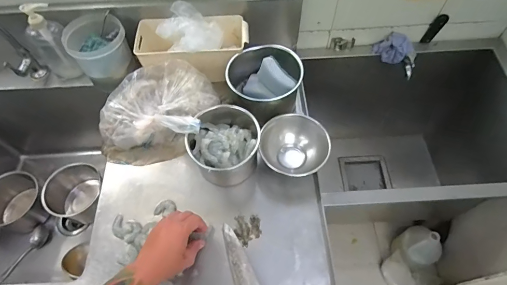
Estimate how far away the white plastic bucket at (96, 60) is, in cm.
84.8
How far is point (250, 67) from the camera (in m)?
0.731
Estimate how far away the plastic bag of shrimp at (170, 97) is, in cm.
77.2
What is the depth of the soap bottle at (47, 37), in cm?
86.1
